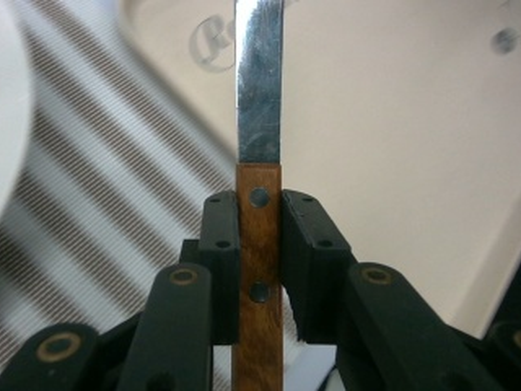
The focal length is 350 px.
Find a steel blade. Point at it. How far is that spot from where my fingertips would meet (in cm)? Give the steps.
Where the fingertips would meet: pixel (259, 219), depth ≈ 11.4 cm
Steel blade: pixel (259, 80), depth ≈ 9.3 cm
Forward = object depth − fingertip depth = 9.3 − 11.4 = -2.1 cm
Right of the fingertips ≈ -0.2 cm
Down from the fingertips ≈ -3.8 cm
Total distance = √(forward² + right² + down²) = √((-2.1)² + (-0.2)² + (-3.8)²) = 4.3 cm
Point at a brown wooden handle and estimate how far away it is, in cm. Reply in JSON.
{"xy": [259, 269], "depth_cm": 9.3}
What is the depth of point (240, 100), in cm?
9.4
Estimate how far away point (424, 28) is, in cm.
26.9
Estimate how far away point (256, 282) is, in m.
0.093
